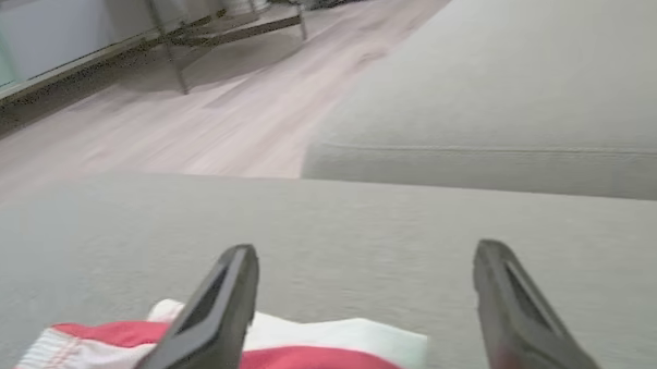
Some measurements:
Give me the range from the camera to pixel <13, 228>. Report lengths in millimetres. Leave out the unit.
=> 474
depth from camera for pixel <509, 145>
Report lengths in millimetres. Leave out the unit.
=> 490
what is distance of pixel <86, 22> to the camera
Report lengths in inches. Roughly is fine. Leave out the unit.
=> 95
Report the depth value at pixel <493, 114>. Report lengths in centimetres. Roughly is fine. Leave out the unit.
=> 52
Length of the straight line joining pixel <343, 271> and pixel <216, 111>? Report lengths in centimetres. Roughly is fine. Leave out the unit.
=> 166
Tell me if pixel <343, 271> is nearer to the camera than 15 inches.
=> yep
